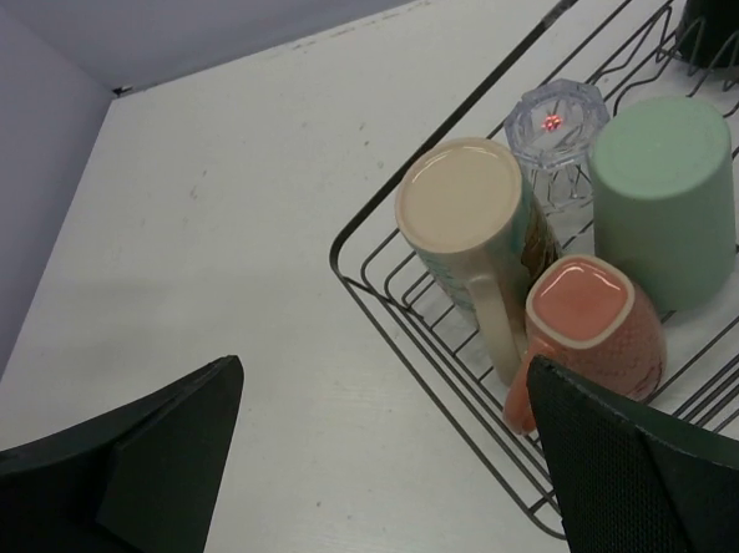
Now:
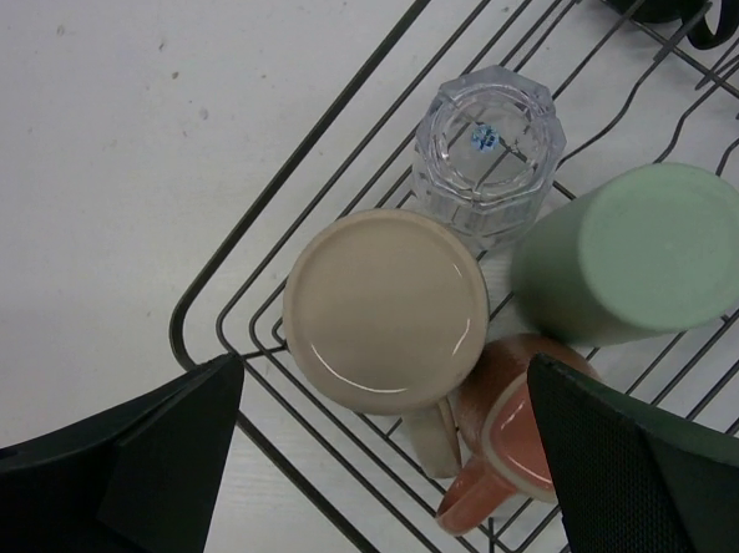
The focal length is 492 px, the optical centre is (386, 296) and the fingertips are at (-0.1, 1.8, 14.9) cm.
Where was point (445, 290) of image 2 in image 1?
[496, 178]
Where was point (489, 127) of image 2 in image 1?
[556, 116]
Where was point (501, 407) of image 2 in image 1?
[543, 280]
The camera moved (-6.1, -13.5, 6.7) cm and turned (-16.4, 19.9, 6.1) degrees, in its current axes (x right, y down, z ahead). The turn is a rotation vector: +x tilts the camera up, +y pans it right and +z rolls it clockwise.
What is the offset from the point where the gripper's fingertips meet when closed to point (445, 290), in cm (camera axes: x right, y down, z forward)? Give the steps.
Match in image 1: (496, 178)
Lens distortion: small
With the camera's turn undone = (496, 178) rotated by (16.4, -19.9, -6.1) degrees = (302, 12)
Disparity in y = 12 - 290 = -278 px
Pixels from centre = 12 - 296 = -284 px
Depth = (focal length · move down - pixels from centre · move ahead) / disparity = (492 · (-13.5) - (-284) · 6.7) / (-278) = (-6642 - (-1902.8)) / (-278) = -4739.2 / (-278) = 17.0 cm
Right of the camera = (x - centre x) · depth / focal length = (445 - 386) · 17.0 / 492 = 2.0 cm
Down from the camera = (y - centre y) · depth / focal length = (290 - 296) · 17.0 / 492 = -0.2 cm
Offset = (right, down, depth) - fingertips = (2.0, -0.2, 17.0) - (-0.1, 1.8, 14.9) = (2.1, -2.0, 2.1) cm
Between the fingers? no
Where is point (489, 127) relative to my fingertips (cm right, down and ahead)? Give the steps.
Match in image 1: (556, 116)
Lens distortion: small
With the camera's turn undone = (556, 116) rotated by (16.4, -19.9, -6.1) degrees = (361, -63)
Disparity in y = -63 - 127 = -190 px
Pixels from centre = -63 - 296 = -359 px
Depth = (focal length · move down - pixels from centre · move ahead) / disparity = (492 · (-13.5) - (-359) · 6.7) / (-190) = (-6642 - (-2405.3)) / (-190) = -4236.7 / (-190) = 22.3 cm
Right of the camera = (x - centre x) · depth / focal length = (489 - 386) · 22.3 / 492 = 4.7 cm
Down from the camera = (y - centre y) · depth / focal length = (127 - 296) · 22.3 / 492 = -7.7 cm
Offset = (right, down, depth) - fingertips = (4.7, -7.7, 22.3) - (-0.1, 1.8, 14.9) = (4.8, -9.5, 7.4) cm
Between the fingers? no
